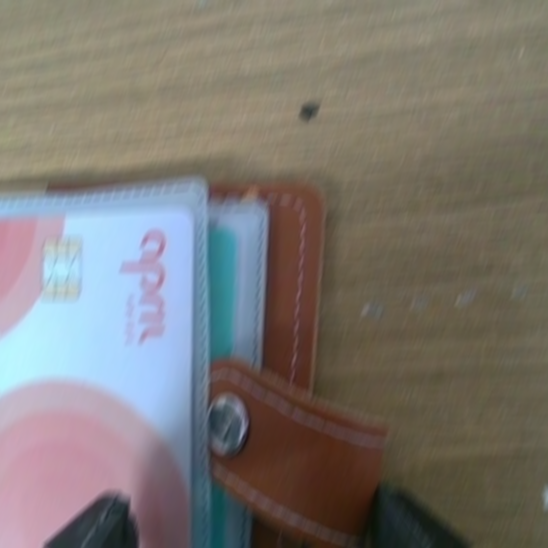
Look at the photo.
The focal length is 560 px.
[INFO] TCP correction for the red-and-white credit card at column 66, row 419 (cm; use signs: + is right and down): -3.6, -1.1
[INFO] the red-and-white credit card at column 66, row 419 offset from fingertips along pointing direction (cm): 1.6
